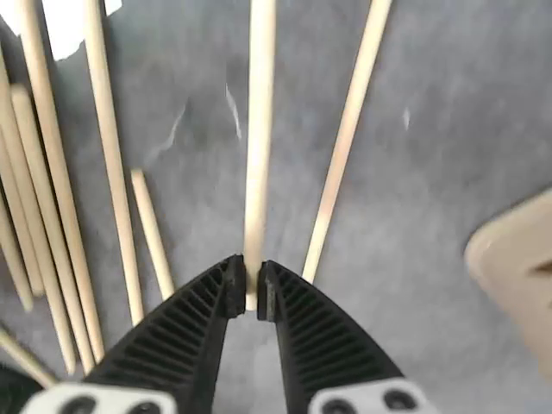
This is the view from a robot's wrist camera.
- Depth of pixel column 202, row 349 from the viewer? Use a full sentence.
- From the viewpoint of this photo, pixel column 202, row 349 is 3.5 inches away.
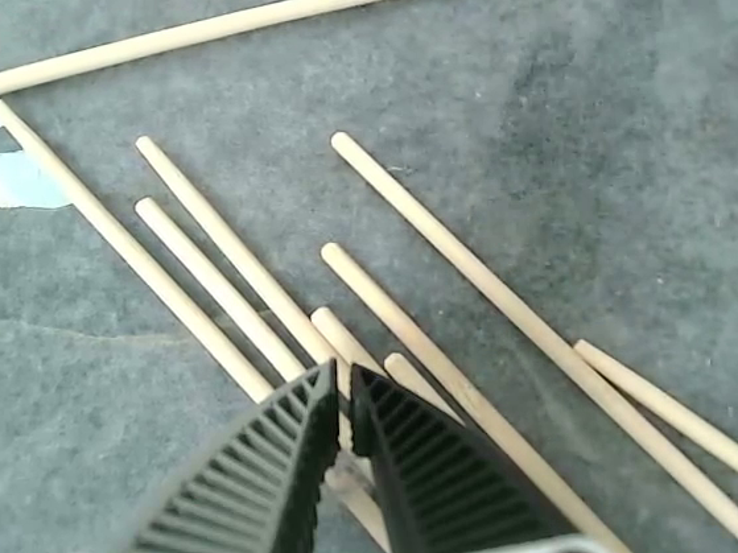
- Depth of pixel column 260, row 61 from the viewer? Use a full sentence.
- From the viewpoint of this photo, pixel column 260, row 61 is 6.7 inches away.
